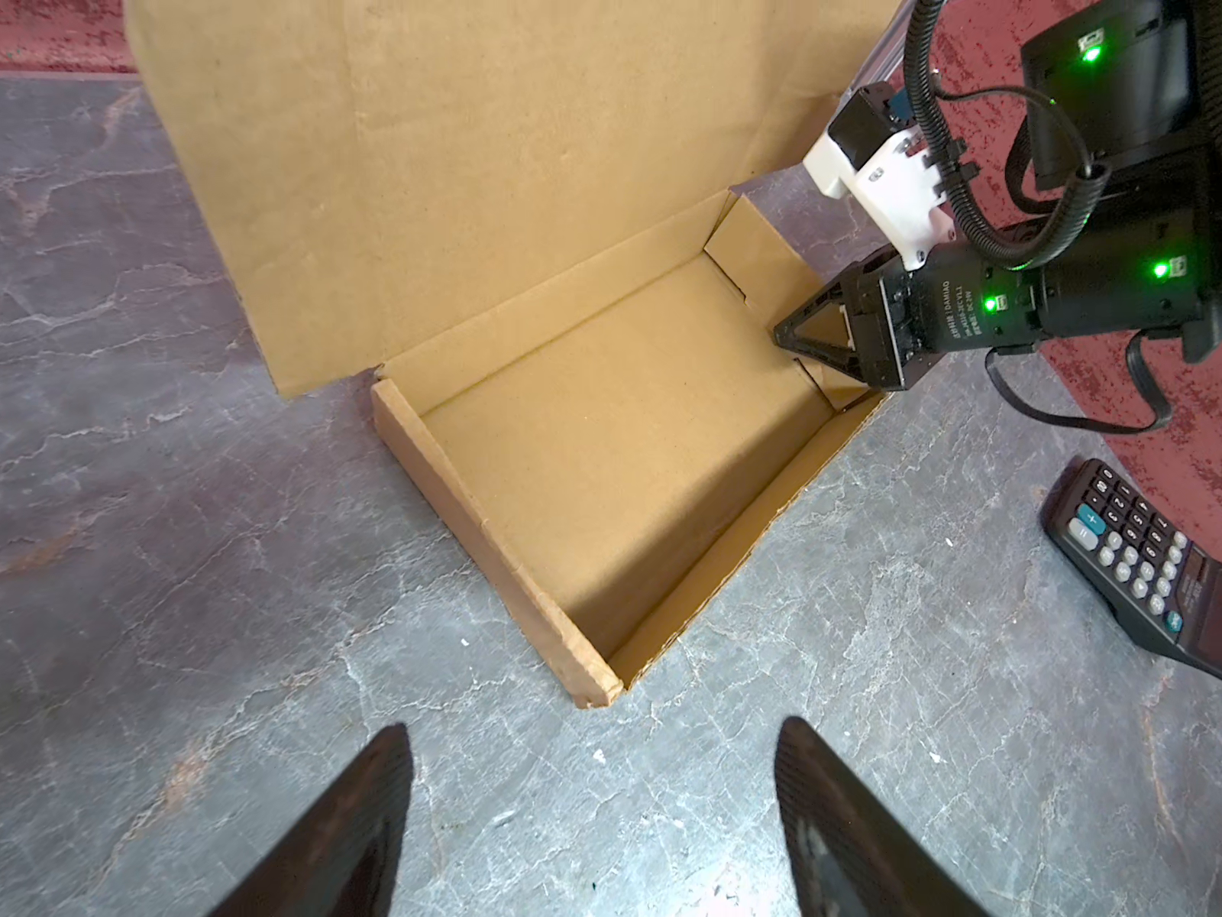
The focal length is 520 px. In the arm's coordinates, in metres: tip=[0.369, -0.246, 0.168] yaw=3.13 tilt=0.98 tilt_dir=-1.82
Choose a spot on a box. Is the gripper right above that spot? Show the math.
Box: at (463, 173)
Spot straight below the gripper: (478, 742)
Error right in the image ~ -0.039 m
Error up in the image ~ 0.151 m
Image right, in the arm's axes = (cos(yaw), sin(yaw)) = (cos(3.13), sin(3.13)) = (-1.000, 0.012)
Image up, in the arm's axes = (-sin(yaw), cos(yaw)) = (-0.012, -1.000)
Move = error right * image right + error up * image up = -0.039 * (-1.000, 0.012) + 0.151 * (-0.012, -1.000) = (0.037, -0.151) m
Target = tip + move = (0.369, -0.246) + (0.037, -0.151) = (0.406, -0.397) m
Length of the move = sqrt(0.037**2 + (-0.151)**2) = 0.155 m
Lined up (within 0.02 m)? 0.155 >= 0.02, so no
